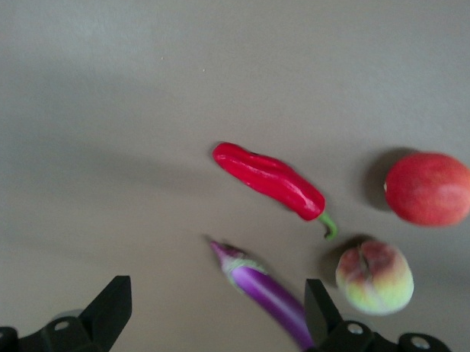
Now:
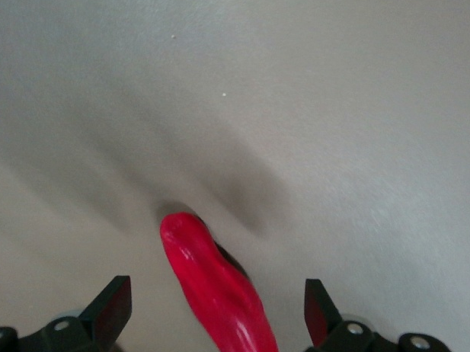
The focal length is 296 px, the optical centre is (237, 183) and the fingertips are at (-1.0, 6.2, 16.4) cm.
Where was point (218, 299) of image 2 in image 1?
[265, 174]
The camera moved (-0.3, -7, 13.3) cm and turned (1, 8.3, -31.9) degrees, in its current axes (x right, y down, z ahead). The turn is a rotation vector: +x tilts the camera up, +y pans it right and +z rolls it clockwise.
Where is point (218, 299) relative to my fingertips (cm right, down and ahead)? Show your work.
In image 1: (265, 174)
Lens distortion: small
With the camera's turn undone = (265, 174) rotated by (-1, -8.3, 31.9) degrees = (223, 183)
Parallax in y = 183 - 299 = -116 px
Pixels from centre = 183 - 183 = 0 px
Depth = (focal length * move down - pixels from centre * move ahead) / parallax = (296 * (-7) - 0 * 13.3) / (-116) = (-2072 - 0) / (-116) = -2072 / (-116) = 17.9 cm
Right of the camera = (x - centre x) * depth / focal length = (218 - 237) * 17.9 / 296 = -1.1 cm
Down from the camera = (y - centre y) * depth / focal length = (299 - 183) * 17.9 / 296 = 7.0 cm
From the fingertips = (right, down, depth) - fingertips = (-1.1, 7.0, 17.9) - (-1.0, 6.2, 16.4) = (-0.1, 0.8, 1.5) cm
Would closing now pinch that exact spot? maybe
